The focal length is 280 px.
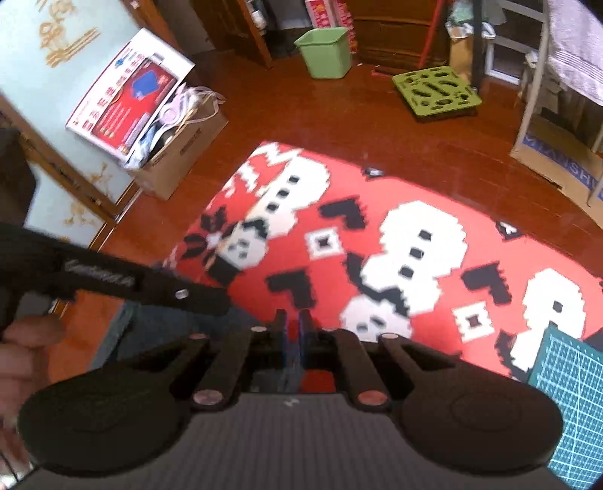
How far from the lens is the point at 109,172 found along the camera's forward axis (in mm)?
1074

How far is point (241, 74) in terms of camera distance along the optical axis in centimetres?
151.5

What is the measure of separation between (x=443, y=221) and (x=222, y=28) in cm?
200.5

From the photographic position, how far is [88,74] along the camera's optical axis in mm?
747

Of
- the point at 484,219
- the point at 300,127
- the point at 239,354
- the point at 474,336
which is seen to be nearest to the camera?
the point at 239,354

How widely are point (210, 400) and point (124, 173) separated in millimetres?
1406

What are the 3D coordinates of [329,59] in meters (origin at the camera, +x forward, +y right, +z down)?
(1.077, 0.181, -0.874)

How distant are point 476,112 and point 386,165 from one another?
1.696ft

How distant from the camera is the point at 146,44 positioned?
794mm

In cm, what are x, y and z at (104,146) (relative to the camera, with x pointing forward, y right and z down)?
(85.5, -71.9, -39.4)

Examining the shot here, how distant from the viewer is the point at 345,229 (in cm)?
21.0

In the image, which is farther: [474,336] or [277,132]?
[277,132]

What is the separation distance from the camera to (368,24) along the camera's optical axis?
38.49 inches

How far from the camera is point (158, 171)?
1.005 metres

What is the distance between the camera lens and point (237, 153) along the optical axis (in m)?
1.107

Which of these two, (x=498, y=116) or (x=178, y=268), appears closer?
(x=178, y=268)

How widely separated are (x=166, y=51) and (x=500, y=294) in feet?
4.202

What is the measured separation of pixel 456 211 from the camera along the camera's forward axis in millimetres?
188

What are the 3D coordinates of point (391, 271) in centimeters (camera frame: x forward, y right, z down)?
(18.4, 7.0, 1.6)

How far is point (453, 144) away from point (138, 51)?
1.258 metres

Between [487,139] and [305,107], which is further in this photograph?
[305,107]

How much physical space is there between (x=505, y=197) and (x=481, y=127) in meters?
0.341

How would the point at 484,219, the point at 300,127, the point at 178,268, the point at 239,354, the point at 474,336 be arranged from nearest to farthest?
the point at 239,354
the point at 474,336
the point at 484,219
the point at 178,268
the point at 300,127
